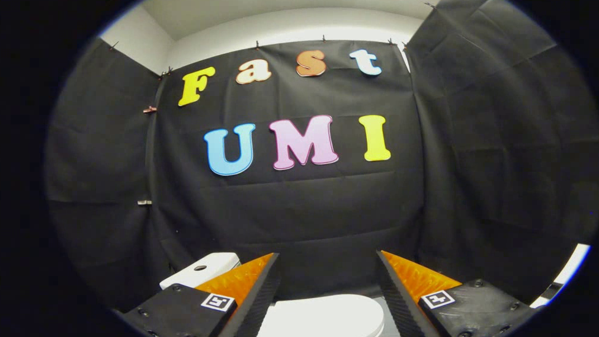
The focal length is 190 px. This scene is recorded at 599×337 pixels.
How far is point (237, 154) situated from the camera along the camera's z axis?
3.543 feet

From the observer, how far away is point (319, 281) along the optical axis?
97.1 cm

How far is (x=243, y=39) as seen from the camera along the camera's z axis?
1395 millimetres

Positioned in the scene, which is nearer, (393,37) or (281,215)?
(281,215)

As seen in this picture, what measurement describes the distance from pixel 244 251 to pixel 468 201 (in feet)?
4.209

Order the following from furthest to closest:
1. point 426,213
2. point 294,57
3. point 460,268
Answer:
1. point 294,57
2. point 426,213
3. point 460,268

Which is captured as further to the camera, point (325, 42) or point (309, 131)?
point (325, 42)

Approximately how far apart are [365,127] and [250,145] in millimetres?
708

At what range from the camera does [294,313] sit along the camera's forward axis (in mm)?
527

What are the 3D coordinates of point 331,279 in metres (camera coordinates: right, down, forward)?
(0.166, 0.760, 0.975)

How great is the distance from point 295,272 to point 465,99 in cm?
149.5

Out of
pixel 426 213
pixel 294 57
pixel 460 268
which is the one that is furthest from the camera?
pixel 294 57

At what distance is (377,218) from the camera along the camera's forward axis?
102.4 centimetres

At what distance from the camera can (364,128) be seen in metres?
1.141

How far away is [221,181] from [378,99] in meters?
1.183

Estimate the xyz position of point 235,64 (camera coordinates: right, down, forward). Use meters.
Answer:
(-0.548, -0.946, 1.294)

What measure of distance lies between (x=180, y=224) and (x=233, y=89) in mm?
1074

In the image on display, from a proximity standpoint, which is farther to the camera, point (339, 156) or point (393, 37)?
point (393, 37)

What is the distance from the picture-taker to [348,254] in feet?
3.251

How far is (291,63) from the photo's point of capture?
4.169ft

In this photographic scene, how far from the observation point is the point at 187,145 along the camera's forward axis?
109.1 cm

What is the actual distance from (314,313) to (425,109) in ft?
4.902

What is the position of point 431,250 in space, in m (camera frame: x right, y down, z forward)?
(0.823, 0.604, 0.923)
